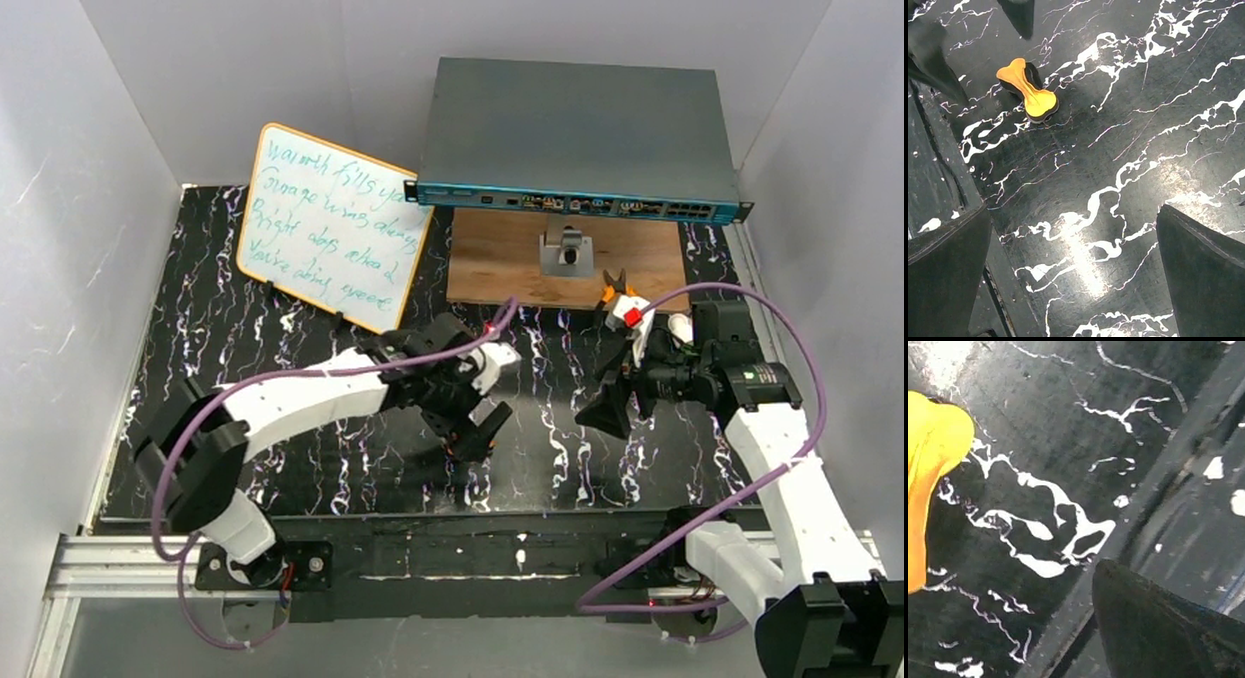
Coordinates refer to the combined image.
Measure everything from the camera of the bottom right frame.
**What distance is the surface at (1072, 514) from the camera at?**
23.1 centimeters.

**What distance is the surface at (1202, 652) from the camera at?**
9.5 centimeters.

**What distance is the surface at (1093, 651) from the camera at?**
27.0 centimeters.

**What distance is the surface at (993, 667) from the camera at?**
24.1 centimeters.

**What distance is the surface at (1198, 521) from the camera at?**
27.2 centimeters.

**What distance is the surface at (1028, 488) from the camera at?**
21.5 centimeters.

